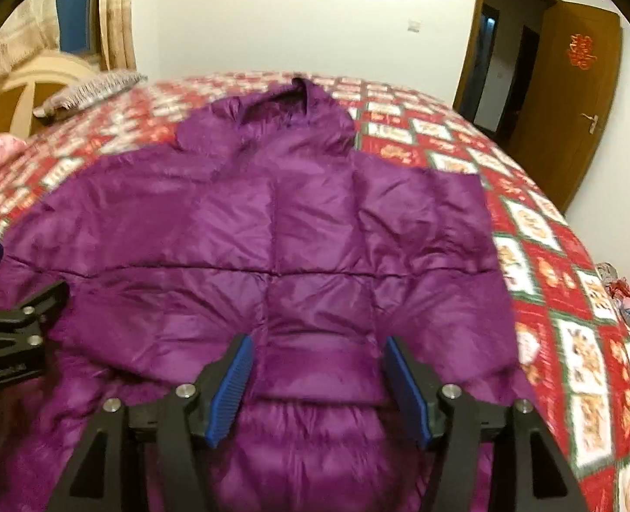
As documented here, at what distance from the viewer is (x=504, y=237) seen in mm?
213

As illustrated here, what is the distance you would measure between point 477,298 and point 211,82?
93.2 cm

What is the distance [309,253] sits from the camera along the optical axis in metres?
0.15

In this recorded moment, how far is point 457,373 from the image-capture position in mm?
95

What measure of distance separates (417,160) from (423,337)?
0.880 feet

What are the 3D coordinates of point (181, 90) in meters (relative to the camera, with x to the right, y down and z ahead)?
(-0.397, -0.503, 0.616)

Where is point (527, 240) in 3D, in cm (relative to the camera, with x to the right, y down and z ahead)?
(22.6, -2.1, 21.7)

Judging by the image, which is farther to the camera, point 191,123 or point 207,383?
point 191,123

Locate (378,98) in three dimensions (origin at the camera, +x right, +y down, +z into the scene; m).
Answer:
(0.157, -0.397, 0.573)

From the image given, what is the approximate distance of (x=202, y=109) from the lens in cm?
30.0

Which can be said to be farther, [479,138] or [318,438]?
[479,138]

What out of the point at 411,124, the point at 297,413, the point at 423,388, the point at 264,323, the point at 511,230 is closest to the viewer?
the point at 423,388

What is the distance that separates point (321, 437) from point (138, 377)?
85mm

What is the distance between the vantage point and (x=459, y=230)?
0.16 m

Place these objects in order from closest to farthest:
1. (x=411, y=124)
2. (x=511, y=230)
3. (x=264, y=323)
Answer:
1. (x=264, y=323)
2. (x=511, y=230)
3. (x=411, y=124)

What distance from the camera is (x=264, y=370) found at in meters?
0.10

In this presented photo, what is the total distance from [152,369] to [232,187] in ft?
0.44

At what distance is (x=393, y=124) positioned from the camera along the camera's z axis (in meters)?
0.42

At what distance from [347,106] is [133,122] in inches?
17.42

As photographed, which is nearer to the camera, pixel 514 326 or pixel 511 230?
pixel 514 326

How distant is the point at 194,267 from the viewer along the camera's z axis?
13.4 cm

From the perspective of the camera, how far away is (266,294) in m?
0.13

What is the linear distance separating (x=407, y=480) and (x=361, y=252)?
0.12 metres
